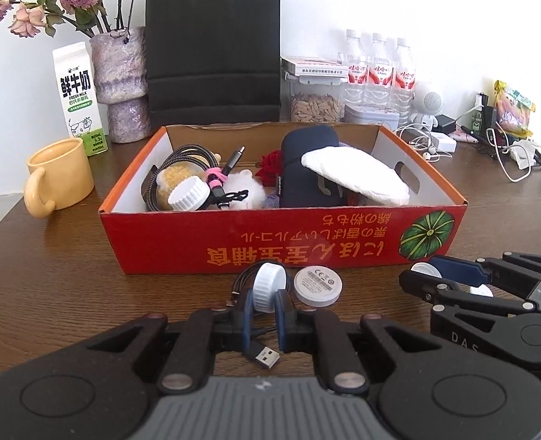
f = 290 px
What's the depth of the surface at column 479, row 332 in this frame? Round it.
Estimated at 11 cm.
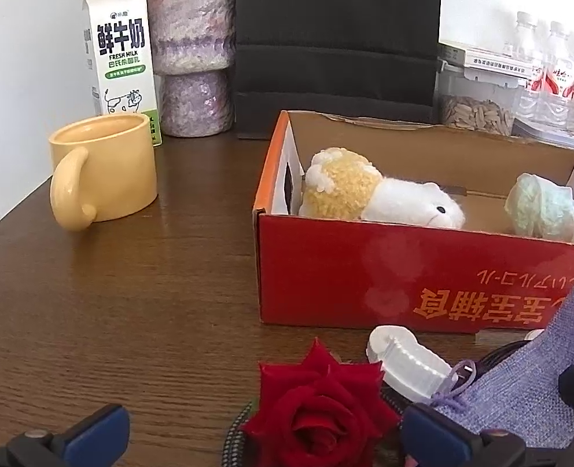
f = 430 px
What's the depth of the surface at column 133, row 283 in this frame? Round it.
Estimated at 28 cm.
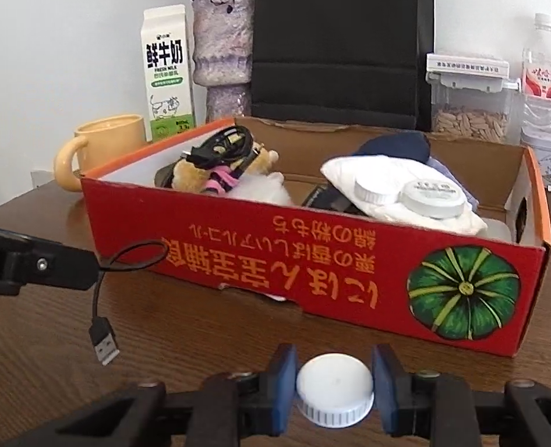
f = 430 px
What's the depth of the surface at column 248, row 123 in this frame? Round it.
Estimated at 49 cm.
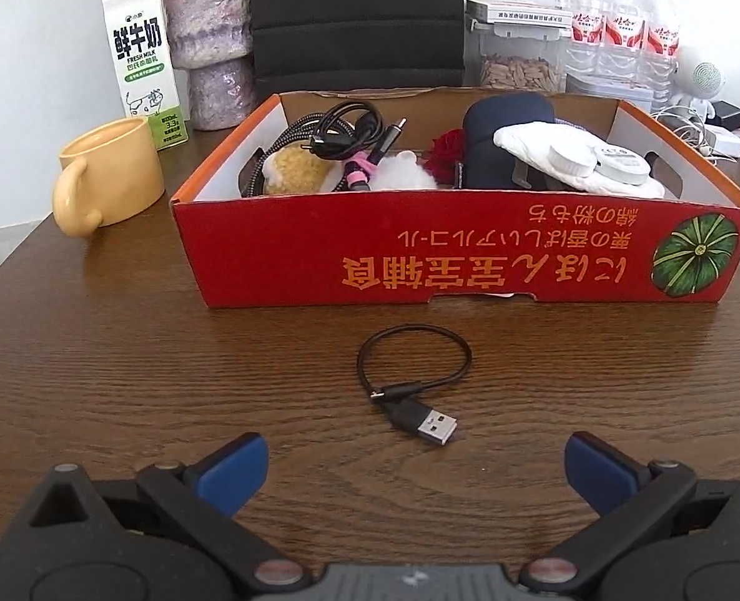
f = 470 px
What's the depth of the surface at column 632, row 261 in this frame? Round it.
Estimated at 22 cm.
